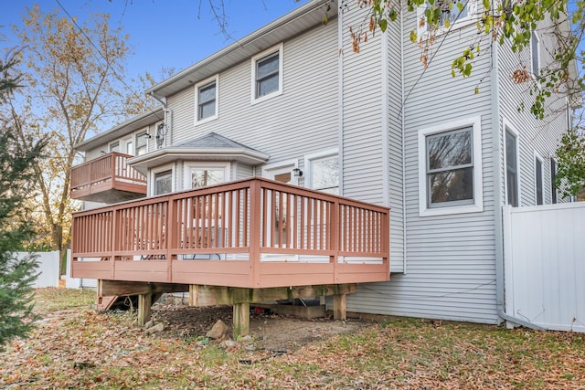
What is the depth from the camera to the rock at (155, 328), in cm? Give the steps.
Edges: (147, 332), (164, 324)
Physical span across the view ≈ 30.6 cm
Span in pixels = √((164 - 147)² + (332 - 324)²) = 19 px
Focal length ≈ 410 px
Depth = focal length · physical span / span in pixels = 410 · 30.6 / 19 = 660.3 cm
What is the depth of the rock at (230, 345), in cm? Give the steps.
Edges: (219, 344), (238, 345)
Physical span across the view ≈ 24.2 cm
Span in pixels = √((238 - 219)² + (345 - 344)²) = 19 px
Depth = focal length · physical span / span in pixels = 410 · 24.2 / 19 = 522.2 cm
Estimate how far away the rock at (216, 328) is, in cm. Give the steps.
Edges: (223, 321), (209, 338)
Physical span across the view ≈ 31.9 cm
Span in pixels = √((223 - 209)² + (338 - 321)²) = 22 px
Depth = focal length · physical span / span in pixels = 410 · 31.9 / 22 = 594.5 cm
